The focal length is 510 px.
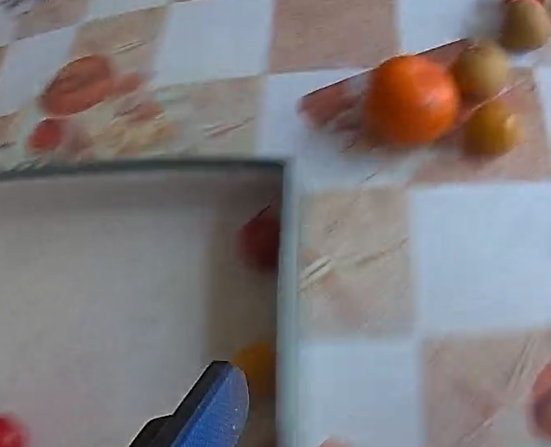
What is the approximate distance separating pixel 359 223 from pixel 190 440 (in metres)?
0.132

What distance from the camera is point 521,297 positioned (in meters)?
0.177

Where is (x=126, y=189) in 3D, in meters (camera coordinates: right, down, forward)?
(-0.066, -0.014, 0.214)

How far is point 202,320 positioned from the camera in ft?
0.656

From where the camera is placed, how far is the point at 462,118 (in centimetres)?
20.9

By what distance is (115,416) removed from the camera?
19.3cm

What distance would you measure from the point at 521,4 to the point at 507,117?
2.54 inches

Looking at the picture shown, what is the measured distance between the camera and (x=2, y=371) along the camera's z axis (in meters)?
0.213

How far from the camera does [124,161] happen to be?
0.200 metres

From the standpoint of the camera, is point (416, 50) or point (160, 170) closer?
point (160, 170)

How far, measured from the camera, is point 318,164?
8.54 inches

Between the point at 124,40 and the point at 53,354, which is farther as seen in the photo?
the point at 124,40

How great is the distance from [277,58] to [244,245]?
0.323ft

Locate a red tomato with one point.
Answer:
[3,439]

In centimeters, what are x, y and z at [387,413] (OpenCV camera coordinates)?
(3.9, 7.0, 17.4)

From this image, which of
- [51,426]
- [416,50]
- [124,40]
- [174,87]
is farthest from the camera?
[124,40]

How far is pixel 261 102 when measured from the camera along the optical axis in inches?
9.29

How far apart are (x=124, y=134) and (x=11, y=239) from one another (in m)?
0.081
